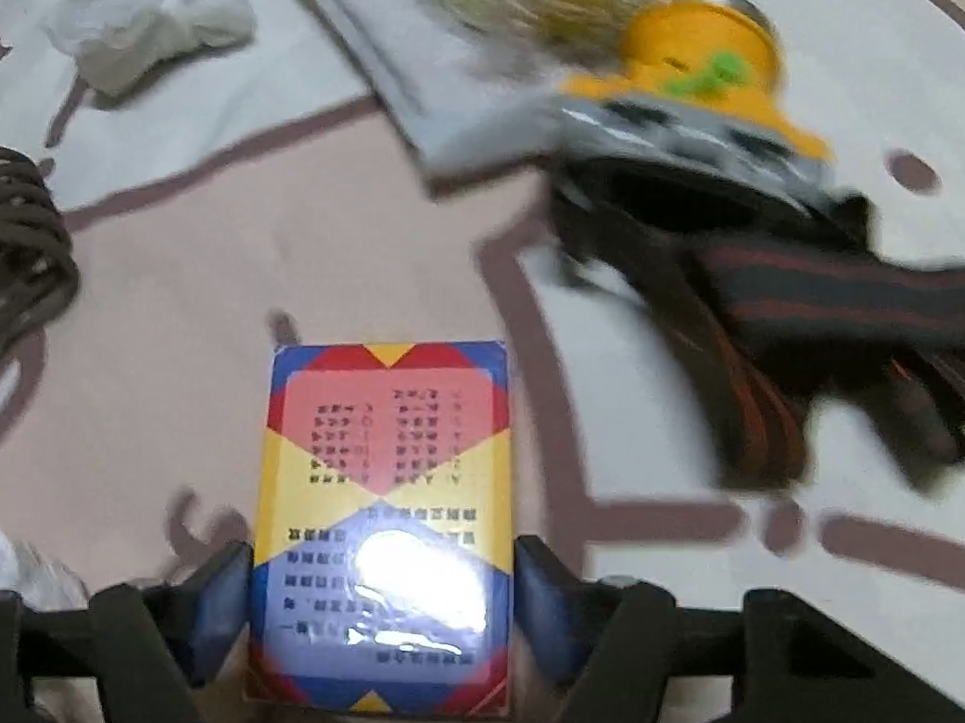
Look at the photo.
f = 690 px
The breadth of the colourful box near column 380, row 603 is about 0.051 m.
